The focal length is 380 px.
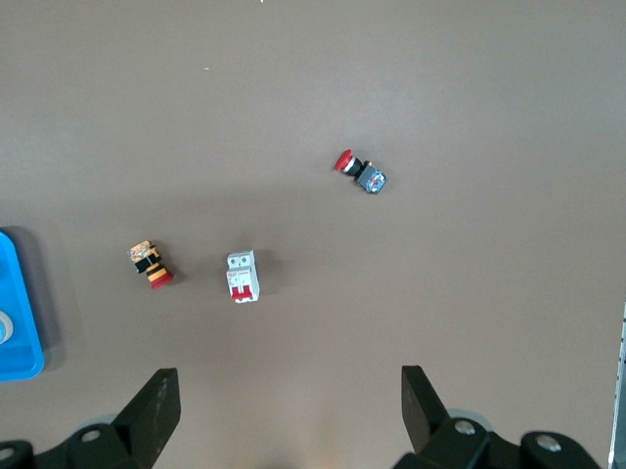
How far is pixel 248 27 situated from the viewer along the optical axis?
560 millimetres

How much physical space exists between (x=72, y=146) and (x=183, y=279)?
27.2 centimetres

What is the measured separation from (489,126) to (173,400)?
0.609 m

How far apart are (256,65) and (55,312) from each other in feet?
1.752

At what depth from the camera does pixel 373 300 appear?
65.5 cm

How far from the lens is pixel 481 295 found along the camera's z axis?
25.90 inches

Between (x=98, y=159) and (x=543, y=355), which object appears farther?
(x=543, y=355)

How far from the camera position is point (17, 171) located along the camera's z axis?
0.594 meters

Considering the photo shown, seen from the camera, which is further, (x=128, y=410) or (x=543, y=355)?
(x=543, y=355)

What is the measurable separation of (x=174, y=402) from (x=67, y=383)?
686 millimetres

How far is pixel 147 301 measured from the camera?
2.114ft

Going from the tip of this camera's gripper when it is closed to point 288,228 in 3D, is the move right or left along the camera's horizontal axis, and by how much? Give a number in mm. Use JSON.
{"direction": "left", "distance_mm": 34}

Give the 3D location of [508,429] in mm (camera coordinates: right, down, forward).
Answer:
(369, 371, 718)

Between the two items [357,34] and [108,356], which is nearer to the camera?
[357,34]

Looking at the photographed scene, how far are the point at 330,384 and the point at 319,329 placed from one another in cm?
11.0

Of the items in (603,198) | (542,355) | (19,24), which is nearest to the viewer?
(19,24)

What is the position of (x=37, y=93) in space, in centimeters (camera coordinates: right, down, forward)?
(-42.3, -21.8, 57.1)

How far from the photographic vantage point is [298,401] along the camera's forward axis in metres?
0.692

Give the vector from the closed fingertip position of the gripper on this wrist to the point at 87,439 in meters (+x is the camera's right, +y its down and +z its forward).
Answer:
(-0.051, -0.005, -0.062)

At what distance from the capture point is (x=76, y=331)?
0.653 meters

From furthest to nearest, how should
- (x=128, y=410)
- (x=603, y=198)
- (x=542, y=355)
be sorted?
(x=542, y=355)
(x=603, y=198)
(x=128, y=410)

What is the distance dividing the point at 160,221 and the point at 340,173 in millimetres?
303

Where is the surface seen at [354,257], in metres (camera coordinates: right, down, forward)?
(0.066, 0.036, 0.638)

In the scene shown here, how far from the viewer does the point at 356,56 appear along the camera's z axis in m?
0.572

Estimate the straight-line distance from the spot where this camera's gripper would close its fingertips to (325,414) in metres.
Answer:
0.602

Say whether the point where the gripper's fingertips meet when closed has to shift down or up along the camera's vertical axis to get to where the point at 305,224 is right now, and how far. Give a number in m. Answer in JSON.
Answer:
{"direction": "up", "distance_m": 0.079}

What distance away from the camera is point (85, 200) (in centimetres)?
60.7
